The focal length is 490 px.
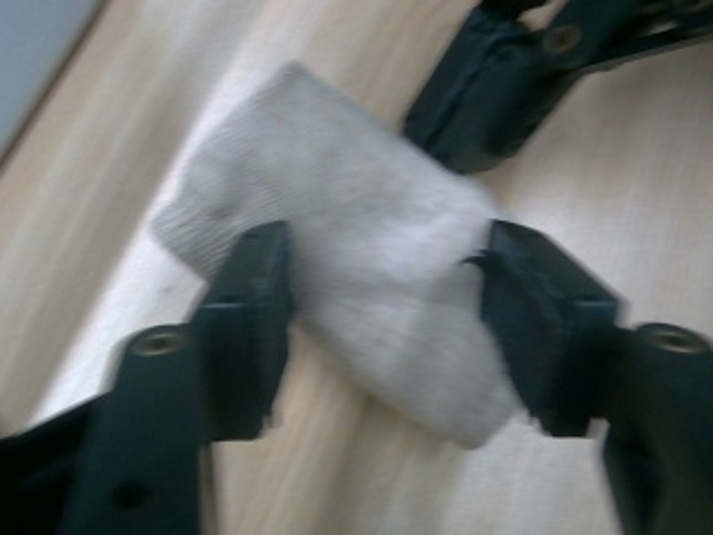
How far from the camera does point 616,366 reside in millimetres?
73

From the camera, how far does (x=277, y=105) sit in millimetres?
98

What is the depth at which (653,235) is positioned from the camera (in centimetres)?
13.9

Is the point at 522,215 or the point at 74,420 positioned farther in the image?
the point at 522,215

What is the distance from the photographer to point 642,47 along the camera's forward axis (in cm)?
9.1

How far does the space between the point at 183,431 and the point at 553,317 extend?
5.4 cm

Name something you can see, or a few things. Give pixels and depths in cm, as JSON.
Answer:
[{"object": "rolled pale grey sock", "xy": [373, 210], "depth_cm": 10.4}]

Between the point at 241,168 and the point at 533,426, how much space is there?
97mm

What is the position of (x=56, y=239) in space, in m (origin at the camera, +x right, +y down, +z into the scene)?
(-0.085, -0.008, 0.135)

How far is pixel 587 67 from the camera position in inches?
3.75

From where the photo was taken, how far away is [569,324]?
71 mm

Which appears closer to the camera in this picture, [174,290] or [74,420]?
[74,420]

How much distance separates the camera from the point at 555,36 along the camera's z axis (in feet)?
0.312

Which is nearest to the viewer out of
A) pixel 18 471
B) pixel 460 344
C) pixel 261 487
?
pixel 18 471

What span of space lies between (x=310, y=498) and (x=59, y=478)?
7.2cm

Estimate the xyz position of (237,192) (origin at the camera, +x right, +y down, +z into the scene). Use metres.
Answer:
(-0.024, -0.015, 0.099)

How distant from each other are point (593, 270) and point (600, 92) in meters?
0.058

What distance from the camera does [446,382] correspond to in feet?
0.331
